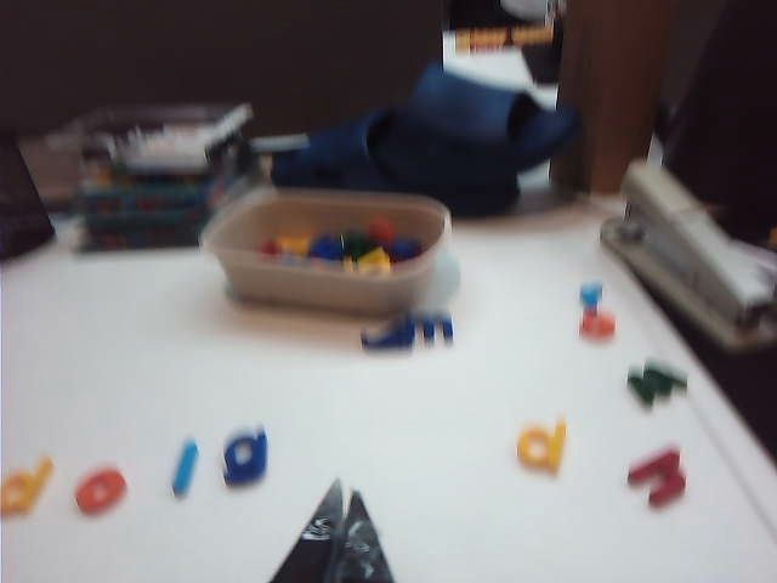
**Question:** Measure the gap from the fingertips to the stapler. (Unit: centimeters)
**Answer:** approximately 37.3 centimeters

